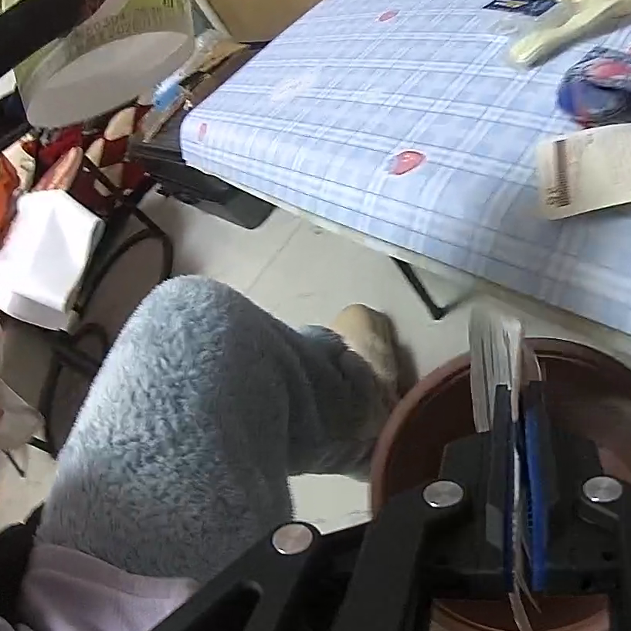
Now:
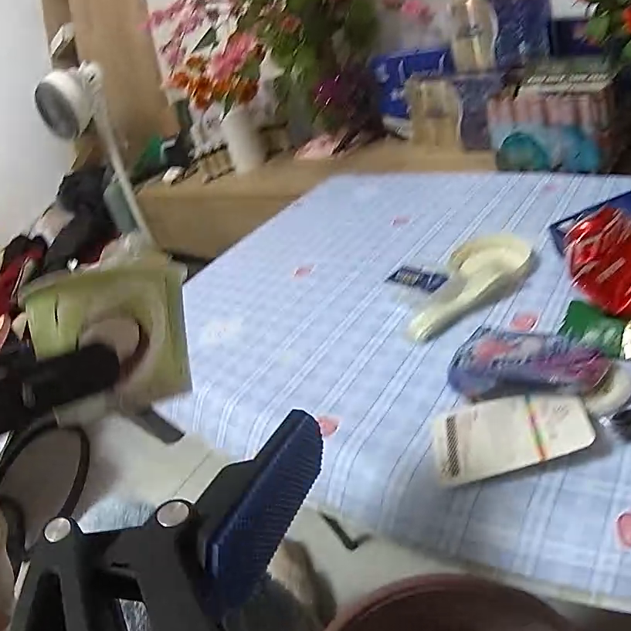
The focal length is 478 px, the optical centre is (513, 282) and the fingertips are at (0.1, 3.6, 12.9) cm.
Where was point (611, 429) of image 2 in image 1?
out of view
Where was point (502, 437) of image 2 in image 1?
[622, 164]
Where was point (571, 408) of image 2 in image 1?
out of view
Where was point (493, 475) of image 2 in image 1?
[609, 206]
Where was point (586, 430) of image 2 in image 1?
out of view
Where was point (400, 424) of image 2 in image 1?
[498, 152]
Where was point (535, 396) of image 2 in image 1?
out of view
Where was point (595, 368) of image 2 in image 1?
out of view
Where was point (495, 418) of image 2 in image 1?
[613, 144]
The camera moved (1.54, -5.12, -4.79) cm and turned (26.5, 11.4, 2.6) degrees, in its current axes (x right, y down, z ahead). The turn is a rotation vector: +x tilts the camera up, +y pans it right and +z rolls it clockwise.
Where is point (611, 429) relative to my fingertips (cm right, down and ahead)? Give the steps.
Same point in image 1: out of view, so can't triangulate
Depth ~ 33.3 cm
Right of the camera ~ 7.1 cm
Down from the camera ~ 10.7 cm
Offset = (right, down, depth) - fingertips = (7.1, 10.7, 33.3) - (0.1, 3.6, 12.9) = (7.0, 7.1, 20.4) cm
Would closing now pinch that exact spot? no
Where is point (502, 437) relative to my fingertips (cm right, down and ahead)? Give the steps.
Same point in image 1: (622, 164)
Lens distortion: too large to triangulate
Depth ~ 31.9 cm
Right of the camera ~ -0.8 cm
Down from the camera ~ 10.7 cm
Offset = (right, down, depth) - fingertips = (-0.8, 10.7, 31.9) - (0.1, 3.6, 12.9) = (-0.9, 7.1, 19.0) cm
Would closing now pinch that exact spot? no
